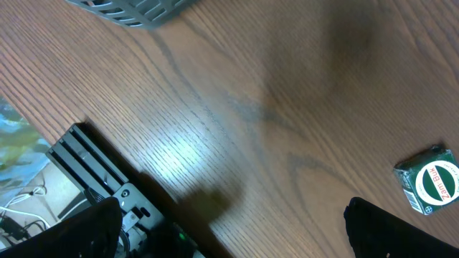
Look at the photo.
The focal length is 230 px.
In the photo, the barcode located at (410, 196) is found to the right of the gripper.
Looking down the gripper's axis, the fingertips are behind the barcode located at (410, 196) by 16 centimeters.
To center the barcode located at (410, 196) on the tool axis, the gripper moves 23 centimeters to the right and 14 centimeters down.
